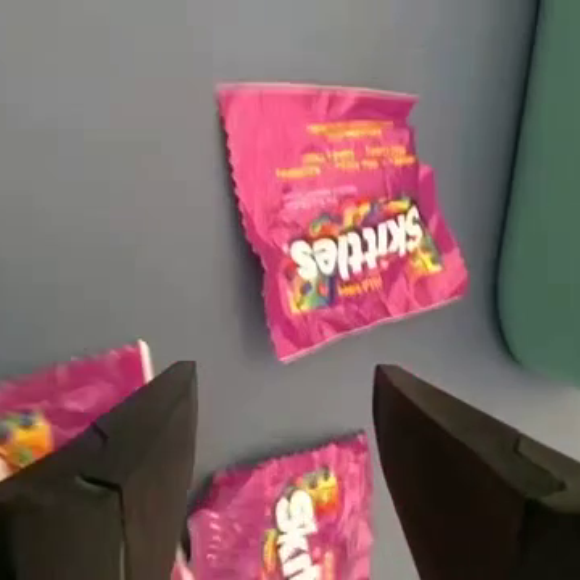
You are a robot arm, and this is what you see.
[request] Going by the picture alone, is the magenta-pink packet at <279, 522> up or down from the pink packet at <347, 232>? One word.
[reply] down
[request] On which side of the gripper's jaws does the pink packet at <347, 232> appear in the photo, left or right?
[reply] right
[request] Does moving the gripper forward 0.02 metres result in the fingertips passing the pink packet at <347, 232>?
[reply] no
